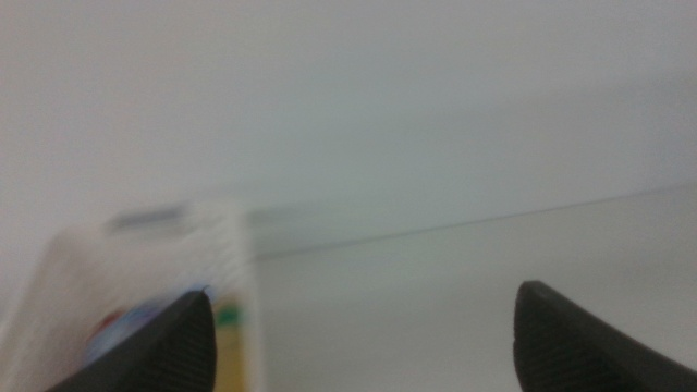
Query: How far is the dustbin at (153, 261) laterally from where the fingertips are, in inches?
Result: Left by 8.1 in
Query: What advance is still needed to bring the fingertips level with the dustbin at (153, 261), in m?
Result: 0.351 m
